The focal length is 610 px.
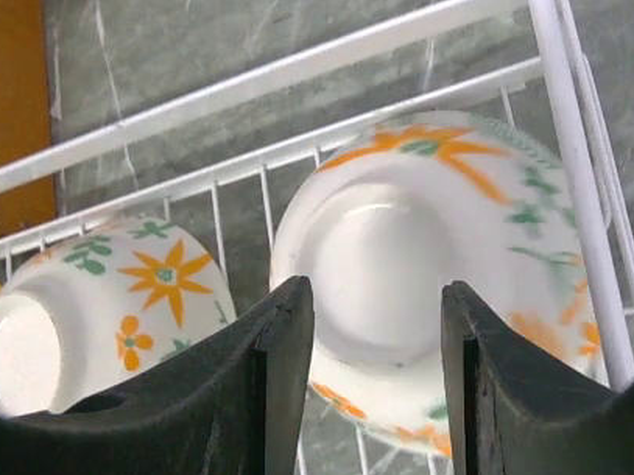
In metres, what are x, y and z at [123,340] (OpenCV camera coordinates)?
(-0.065, 0.035, 0.221)

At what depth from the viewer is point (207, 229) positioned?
13.02 inches

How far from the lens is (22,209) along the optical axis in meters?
0.37

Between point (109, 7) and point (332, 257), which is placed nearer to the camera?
point (332, 257)

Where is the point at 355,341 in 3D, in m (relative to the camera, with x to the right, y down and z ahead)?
(0.011, 0.030, 0.176)

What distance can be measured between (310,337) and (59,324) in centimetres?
12.5

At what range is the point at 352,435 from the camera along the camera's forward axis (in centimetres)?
27.8

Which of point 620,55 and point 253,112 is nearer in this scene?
point 620,55

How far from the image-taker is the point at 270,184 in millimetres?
315

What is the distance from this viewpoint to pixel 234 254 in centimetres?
32.1

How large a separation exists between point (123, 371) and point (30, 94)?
23.8 cm

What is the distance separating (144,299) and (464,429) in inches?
5.75

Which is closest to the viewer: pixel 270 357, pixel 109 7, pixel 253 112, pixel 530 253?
pixel 270 357

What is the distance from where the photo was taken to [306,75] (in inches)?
7.41

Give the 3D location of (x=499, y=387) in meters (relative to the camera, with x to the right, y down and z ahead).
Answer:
(0.024, 0.020, 0.080)

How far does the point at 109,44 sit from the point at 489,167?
0.951ft

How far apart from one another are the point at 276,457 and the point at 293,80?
0.398 ft

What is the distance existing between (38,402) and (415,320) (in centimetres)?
14.7

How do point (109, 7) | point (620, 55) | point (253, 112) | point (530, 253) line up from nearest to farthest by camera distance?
point (530, 253) < point (620, 55) < point (253, 112) < point (109, 7)

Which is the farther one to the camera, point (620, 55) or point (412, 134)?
point (620, 55)

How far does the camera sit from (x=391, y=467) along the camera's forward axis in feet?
0.88

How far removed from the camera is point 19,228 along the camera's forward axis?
360 millimetres

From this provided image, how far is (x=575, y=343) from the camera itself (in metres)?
0.17
